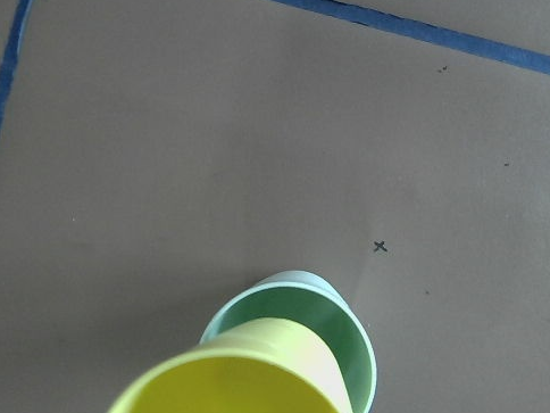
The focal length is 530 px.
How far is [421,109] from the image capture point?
291 mm

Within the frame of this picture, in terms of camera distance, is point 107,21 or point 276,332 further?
point 107,21

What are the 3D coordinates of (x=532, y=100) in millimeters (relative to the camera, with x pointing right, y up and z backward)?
(144, 59, -285)

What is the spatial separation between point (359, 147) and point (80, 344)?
0.199 m

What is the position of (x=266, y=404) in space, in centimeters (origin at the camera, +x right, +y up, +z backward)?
(-0.3, -7.4, -20.1)

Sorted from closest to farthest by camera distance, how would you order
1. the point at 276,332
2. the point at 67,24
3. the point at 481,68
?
the point at 276,332 < the point at 481,68 < the point at 67,24

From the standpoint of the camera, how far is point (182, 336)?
0.312 meters

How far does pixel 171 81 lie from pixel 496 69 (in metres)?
0.185

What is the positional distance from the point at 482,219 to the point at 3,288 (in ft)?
0.922

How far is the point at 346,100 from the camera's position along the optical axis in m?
0.295

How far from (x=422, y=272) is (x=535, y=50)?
140 millimetres

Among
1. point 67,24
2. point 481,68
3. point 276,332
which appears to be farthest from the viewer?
point 67,24

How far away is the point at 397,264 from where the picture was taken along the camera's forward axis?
299 millimetres

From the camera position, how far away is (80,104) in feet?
1.014

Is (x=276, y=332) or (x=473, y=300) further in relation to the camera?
(x=473, y=300)

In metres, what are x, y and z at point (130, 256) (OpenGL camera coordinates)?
(-0.084, -0.029, -0.313)

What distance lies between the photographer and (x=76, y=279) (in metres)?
0.316

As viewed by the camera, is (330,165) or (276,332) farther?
(330,165)

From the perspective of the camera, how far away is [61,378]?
32.1 centimetres

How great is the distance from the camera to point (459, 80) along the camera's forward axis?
28.8cm

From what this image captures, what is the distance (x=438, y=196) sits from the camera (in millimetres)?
294

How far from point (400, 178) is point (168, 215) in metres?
0.135

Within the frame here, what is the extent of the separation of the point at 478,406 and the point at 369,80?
19.7cm
